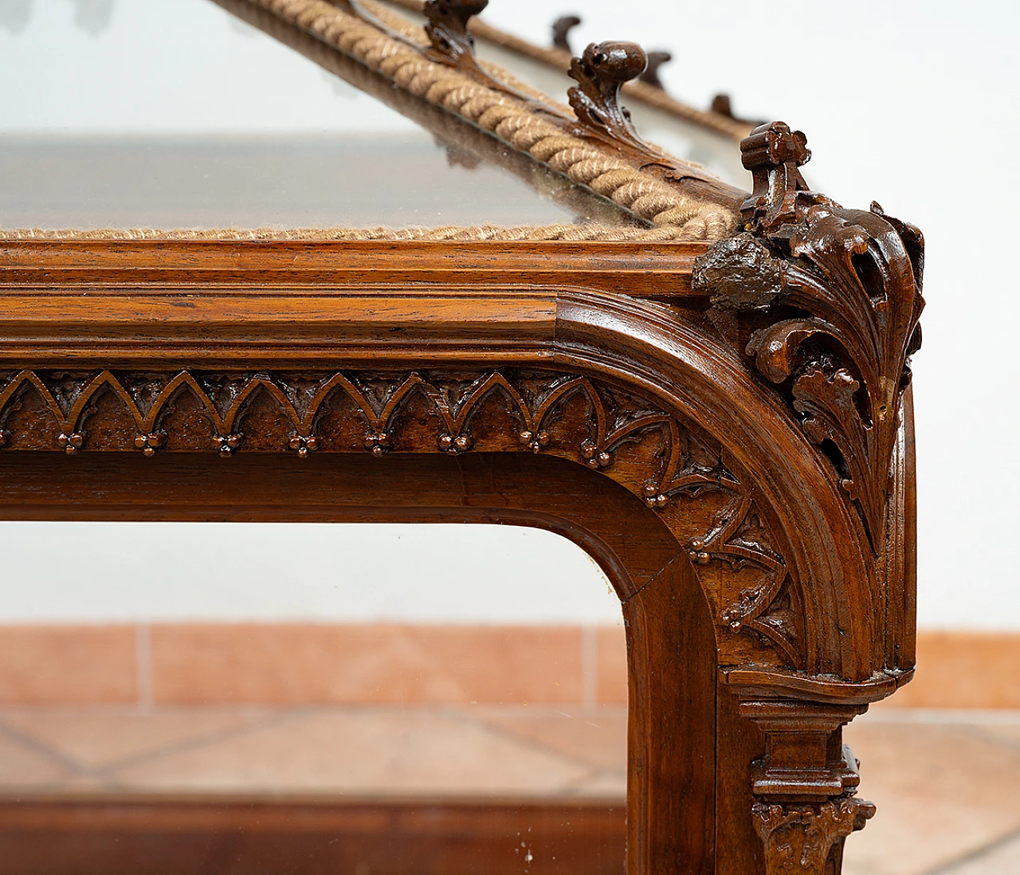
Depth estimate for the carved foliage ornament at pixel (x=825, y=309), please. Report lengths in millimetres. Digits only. 595
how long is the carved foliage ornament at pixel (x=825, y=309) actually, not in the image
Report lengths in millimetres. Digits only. 150
